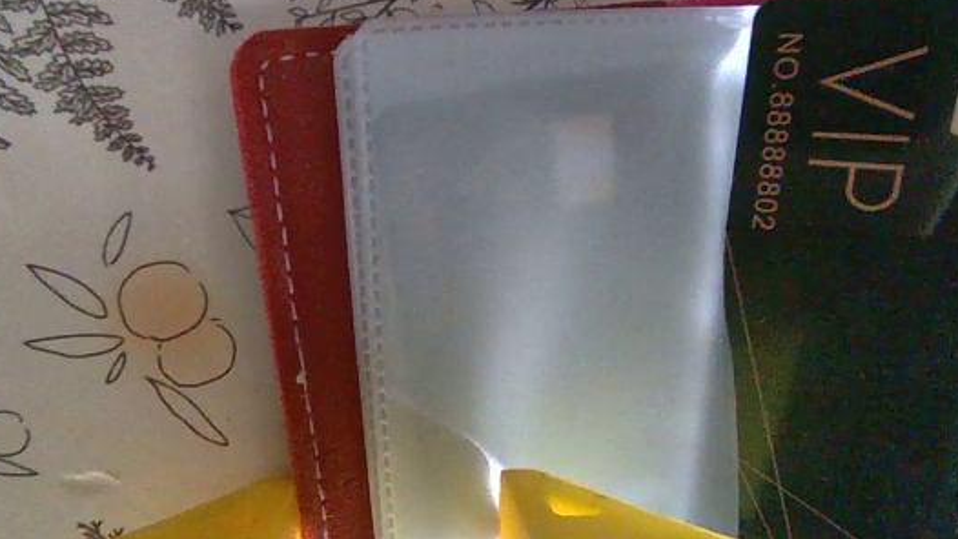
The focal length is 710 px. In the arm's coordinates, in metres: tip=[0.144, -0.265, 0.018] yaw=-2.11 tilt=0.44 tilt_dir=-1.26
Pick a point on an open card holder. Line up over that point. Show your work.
Open card holder: pixel (285, 355)
Going straight down, the gripper lands at: (404, 510)
Error right in the image ≈ -0.015 m
Error up in the image ≈ 0.024 m
Image right, in the arm's axes = (cos(yaw), sin(yaw)) = (cos(-2.11), sin(-2.11)) = (-0.513, -0.858)
Image up, in the arm's axes = (-sin(yaw), cos(yaw)) = (0.858, -0.513)
Move = error right × image right + error up × image up = -0.015 × (-0.513, -0.858) + 0.024 × (0.858, -0.513) = (0.028, 0.001) m
Goal = tip + move = (0.144, -0.265) + (0.028, 0.001) = (0.172, -0.264) m
Length of the move = √(0.028² + 0.001²) = 0.028 m
Lined up before moving (within 0.02 m)? 0.028 ≥ 0.02, so no
